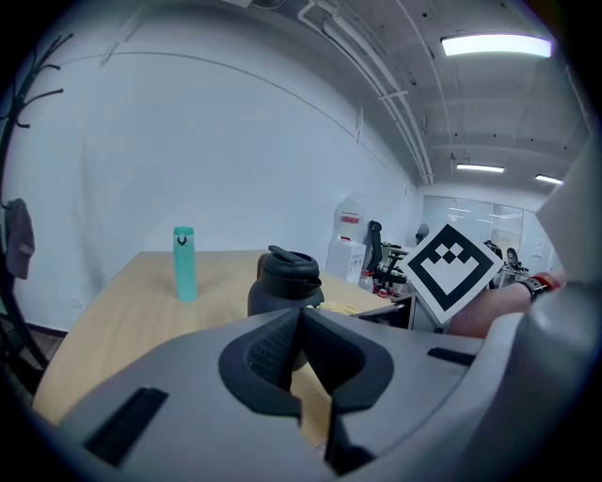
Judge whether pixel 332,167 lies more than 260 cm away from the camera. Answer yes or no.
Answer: No.
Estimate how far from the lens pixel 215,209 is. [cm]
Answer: 86.2 cm.
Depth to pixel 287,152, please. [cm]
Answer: 109.5 cm.
